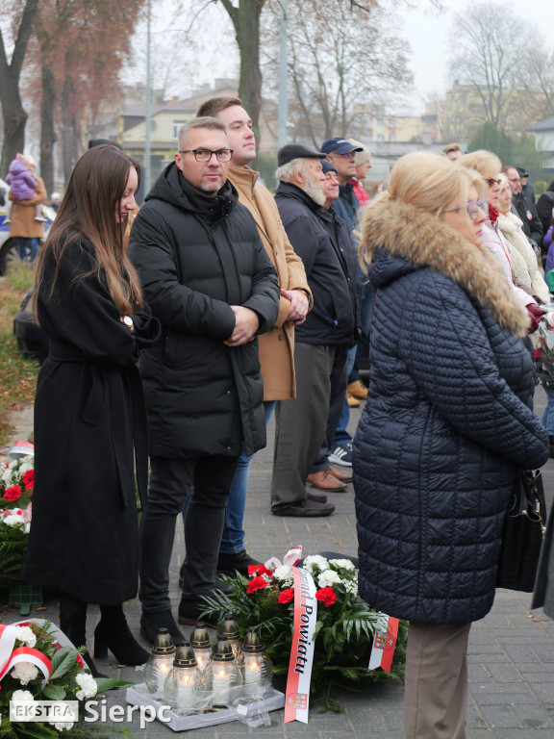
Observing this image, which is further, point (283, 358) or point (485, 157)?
point (485, 157)

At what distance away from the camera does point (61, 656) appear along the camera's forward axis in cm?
343

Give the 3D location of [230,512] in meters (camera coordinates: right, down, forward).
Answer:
(-0.23, 0.71, 5.04)

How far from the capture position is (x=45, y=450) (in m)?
3.83

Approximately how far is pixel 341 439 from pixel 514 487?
15.7ft

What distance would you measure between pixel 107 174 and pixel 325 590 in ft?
5.93

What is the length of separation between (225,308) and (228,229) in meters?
0.40

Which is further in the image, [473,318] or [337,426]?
[337,426]

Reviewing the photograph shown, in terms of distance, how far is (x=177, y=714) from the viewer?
3.61m

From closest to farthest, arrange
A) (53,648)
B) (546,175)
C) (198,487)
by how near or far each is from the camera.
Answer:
(53,648), (198,487), (546,175)

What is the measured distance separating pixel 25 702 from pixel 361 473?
129 centimetres

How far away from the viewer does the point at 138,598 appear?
4.74 metres

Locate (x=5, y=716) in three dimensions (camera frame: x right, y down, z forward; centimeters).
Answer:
(-86, 110, 318)

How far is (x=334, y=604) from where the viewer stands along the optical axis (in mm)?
3982

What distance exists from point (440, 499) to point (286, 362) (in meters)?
2.20

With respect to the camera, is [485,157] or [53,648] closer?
[53,648]

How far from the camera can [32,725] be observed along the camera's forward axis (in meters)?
3.20

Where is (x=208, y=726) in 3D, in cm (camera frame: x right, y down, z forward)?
(-25, 128, 362)

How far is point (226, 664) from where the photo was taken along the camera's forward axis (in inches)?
145

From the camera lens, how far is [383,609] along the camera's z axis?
3.02 metres

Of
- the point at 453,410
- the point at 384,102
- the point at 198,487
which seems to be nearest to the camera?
the point at 453,410

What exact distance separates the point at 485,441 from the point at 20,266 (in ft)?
47.8

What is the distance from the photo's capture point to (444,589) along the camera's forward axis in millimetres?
2947
